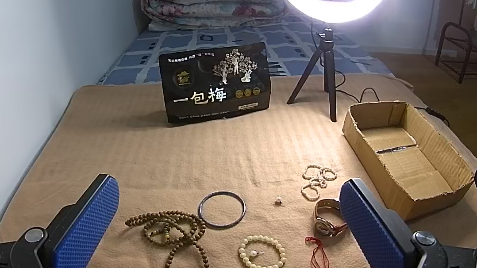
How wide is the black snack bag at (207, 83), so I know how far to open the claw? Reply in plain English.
To fit around the black snack bag at (207, 83), the fingers should spread 14.9 centimeters.
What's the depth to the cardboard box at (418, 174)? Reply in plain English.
The camera depth at the cardboard box at (418, 174) is 39.9 centimeters.
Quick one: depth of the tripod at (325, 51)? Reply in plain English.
From the viewpoint of this photo, the tripod at (325, 51) is 57.4 centimeters away.
